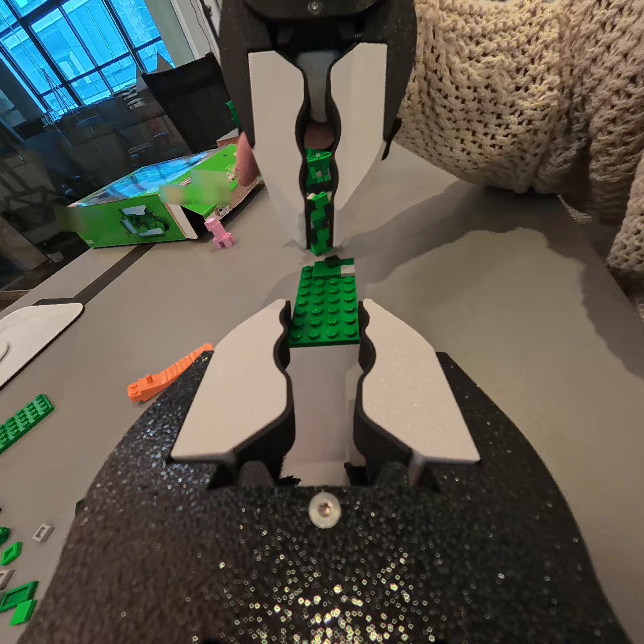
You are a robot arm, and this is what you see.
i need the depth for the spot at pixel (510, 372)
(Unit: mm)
164 millimeters
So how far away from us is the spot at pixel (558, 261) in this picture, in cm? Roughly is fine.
21 centimeters
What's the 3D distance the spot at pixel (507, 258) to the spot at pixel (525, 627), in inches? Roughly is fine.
10 inches
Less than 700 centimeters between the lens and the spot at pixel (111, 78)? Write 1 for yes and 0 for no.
1
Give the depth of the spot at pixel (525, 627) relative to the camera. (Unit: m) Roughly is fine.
0.04 meters
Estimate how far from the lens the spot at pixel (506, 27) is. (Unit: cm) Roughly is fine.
18 centimeters
